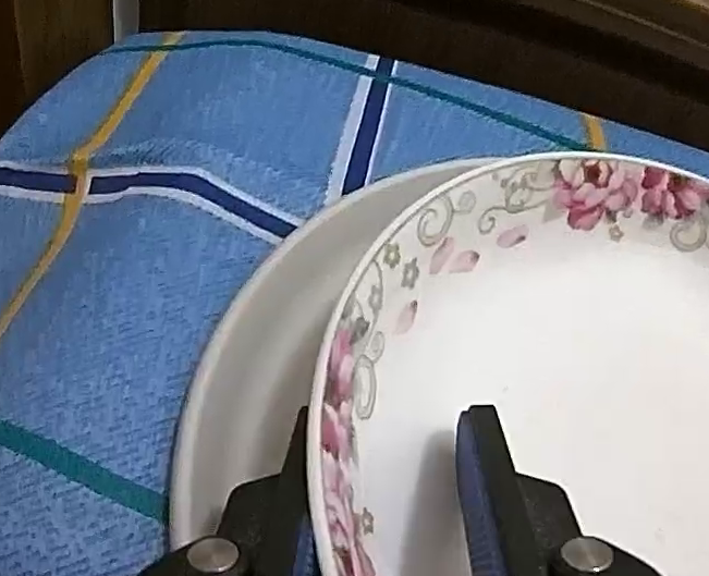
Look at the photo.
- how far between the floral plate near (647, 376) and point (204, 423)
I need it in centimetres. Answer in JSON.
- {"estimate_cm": 10.6}
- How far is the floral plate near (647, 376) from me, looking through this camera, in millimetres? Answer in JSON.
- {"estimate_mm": 155}
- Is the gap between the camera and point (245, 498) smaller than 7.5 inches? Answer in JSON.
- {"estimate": true}
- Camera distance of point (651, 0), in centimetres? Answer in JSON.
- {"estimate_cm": 22.8}
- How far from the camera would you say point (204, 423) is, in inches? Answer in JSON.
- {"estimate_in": 4.8}
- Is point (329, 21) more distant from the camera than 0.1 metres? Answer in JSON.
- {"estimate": true}
